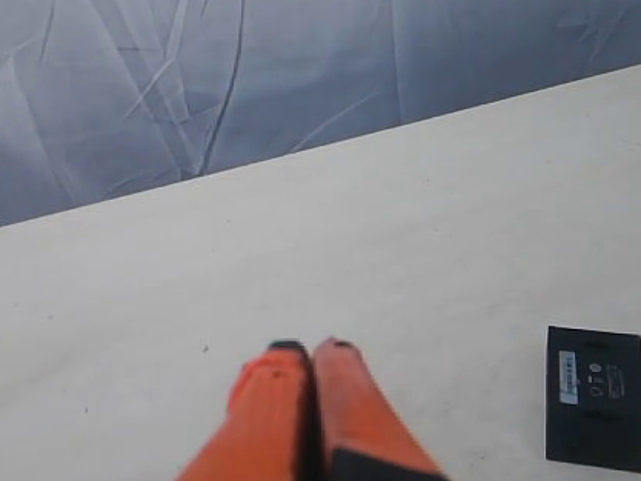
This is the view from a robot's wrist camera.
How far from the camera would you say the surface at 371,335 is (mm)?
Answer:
520 millimetres
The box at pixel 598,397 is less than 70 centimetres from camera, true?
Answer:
yes
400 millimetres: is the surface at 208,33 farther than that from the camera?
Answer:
yes
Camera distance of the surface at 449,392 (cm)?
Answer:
48 centimetres
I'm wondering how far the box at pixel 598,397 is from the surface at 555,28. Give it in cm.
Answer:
58 centimetres
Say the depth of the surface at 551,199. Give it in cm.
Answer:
63 centimetres
